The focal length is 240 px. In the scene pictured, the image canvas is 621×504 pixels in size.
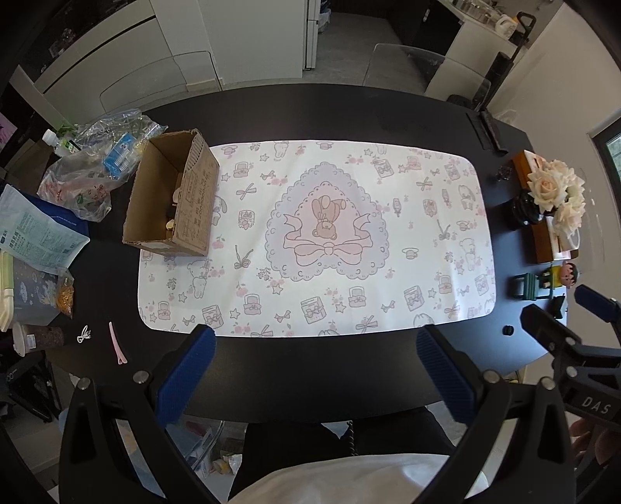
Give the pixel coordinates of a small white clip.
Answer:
(84, 334)

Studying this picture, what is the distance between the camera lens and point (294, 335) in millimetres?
405

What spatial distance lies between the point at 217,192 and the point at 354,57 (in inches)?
76.26

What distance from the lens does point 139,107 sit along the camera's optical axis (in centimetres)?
134.3

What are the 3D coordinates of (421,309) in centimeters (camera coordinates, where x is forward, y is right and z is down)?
(42.4, 20.6, 10.3)

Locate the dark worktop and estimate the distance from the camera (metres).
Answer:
(349, 113), 0.494 metres

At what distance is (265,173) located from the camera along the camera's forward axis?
1.490ft

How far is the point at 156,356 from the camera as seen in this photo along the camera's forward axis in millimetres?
380

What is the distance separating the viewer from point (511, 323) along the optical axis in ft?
1.409

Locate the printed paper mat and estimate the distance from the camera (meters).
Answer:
[316,237], 0.437 meters

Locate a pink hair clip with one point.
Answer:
(116, 346)

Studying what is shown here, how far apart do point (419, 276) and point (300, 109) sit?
45.8cm

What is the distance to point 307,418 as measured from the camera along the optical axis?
1.241 ft

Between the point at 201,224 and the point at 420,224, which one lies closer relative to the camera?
the point at 201,224

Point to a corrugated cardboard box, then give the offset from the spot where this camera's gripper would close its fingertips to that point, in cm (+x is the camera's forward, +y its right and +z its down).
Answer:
(171, 194), offset (29.0, -30.2, -16.5)

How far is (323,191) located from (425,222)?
0.723 ft

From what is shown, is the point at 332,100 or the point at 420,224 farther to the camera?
the point at 332,100

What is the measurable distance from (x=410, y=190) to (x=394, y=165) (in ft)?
0.216

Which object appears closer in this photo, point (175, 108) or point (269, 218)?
point (269, 218)

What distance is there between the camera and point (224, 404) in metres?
0.374

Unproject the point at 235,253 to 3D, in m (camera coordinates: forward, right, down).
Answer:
(0.424, -0.148, -0.005)

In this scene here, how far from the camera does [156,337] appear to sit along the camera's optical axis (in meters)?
0.387
